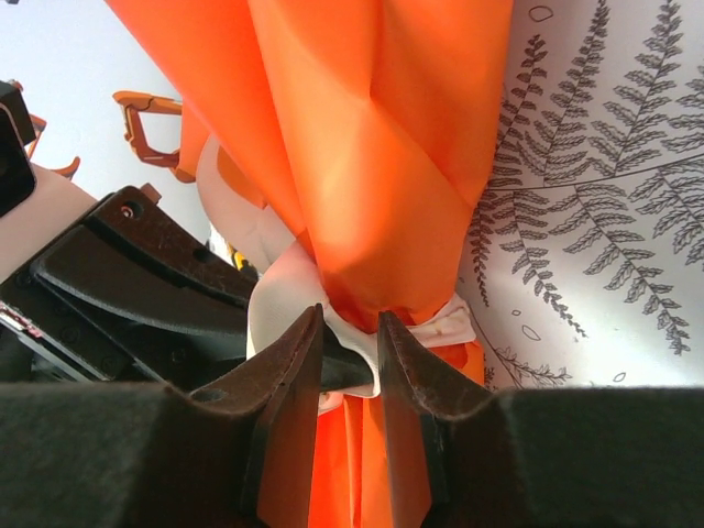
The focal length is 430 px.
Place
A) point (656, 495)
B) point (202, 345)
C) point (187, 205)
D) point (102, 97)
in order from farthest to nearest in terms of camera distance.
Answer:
point (187, 205)
point (102, 97)
point (202, 345)
point (656, 495)

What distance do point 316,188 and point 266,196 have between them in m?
0.05

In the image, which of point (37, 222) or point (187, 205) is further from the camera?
point (187, 205)

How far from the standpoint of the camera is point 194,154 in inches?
10.51

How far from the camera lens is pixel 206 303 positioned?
0.16m

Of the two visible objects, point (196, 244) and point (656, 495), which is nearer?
point (656, 495)

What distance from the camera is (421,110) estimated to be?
0.12 m

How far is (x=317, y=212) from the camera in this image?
0.454 feet

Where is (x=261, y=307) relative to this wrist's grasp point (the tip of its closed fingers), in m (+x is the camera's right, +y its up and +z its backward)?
(-0.032, 0.003, -0.007)

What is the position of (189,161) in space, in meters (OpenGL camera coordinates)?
(-0.104, 0.064, -0.272)

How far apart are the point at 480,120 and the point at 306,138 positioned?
0.05 m

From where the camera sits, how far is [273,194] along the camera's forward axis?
0.17m

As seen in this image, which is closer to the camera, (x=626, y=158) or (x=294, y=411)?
(x=294, y=411)

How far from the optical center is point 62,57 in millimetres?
657

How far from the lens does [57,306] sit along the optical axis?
6.01 inches

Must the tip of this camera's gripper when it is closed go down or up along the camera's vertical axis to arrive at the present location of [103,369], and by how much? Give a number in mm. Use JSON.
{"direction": "down", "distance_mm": 21}

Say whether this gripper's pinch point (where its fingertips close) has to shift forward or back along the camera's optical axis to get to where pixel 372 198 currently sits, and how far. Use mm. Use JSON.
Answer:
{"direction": "back", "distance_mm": 24}

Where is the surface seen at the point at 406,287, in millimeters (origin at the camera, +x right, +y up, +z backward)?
(18, -9, -149)

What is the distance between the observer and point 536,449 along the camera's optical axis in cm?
3.2

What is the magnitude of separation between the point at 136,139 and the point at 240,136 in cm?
67.2

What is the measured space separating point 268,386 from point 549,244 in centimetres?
11.2

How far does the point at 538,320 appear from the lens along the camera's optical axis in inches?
6.24

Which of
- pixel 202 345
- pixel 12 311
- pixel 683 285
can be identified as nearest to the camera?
pixel 683 285

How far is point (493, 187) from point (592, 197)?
0.04 metres

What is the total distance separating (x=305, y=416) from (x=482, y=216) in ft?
0.36

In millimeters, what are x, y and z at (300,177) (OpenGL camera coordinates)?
(-17, 27, -136)

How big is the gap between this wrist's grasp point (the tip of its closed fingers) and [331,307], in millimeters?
16
